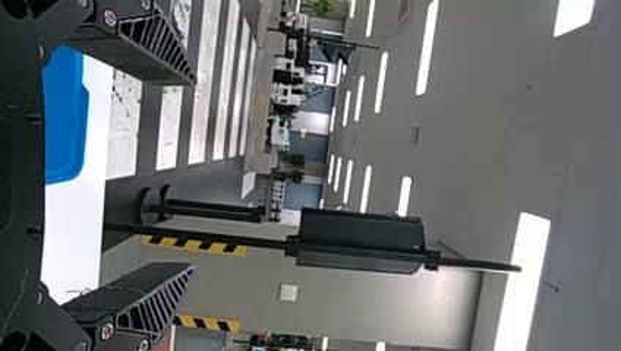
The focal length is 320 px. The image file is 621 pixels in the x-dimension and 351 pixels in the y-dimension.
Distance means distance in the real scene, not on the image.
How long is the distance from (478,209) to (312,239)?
5.773 ft

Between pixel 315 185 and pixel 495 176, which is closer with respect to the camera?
pixel 495 176

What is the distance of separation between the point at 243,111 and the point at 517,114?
15.433 feet

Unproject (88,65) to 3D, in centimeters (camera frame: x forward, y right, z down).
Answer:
(51.0, -36.1, -17.8)

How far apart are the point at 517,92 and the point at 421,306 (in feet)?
6.02

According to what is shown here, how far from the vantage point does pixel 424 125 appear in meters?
4.24

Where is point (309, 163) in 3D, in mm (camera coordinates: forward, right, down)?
(11887, -41, -419)

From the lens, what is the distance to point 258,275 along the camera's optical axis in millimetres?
2472

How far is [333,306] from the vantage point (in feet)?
8.24

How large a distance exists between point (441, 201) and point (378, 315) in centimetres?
152.2

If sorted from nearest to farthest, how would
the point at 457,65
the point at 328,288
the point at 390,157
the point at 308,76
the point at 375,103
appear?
the point at 328,288, the point at 457,65, the point at 390,157, the point at 375,103, the point at 308,76

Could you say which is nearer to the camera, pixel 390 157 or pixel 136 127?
pixel 136 127

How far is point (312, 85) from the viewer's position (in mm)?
11450

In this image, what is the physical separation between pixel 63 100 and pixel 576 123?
236.7 cm

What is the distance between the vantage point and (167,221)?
2780 mm

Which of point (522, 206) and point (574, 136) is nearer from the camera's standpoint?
point (574, 136)

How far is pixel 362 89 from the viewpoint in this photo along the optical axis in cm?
863.7

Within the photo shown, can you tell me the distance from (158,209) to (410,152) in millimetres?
3446

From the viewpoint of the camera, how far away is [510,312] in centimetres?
216.1

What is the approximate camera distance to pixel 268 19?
22.337 feet

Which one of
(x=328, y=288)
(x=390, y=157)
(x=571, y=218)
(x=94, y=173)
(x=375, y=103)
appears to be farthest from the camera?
(x=375, y=103)

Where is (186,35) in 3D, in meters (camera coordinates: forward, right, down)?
(2.807, -1.106, -1.238)

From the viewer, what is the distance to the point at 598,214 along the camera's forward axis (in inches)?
64.33
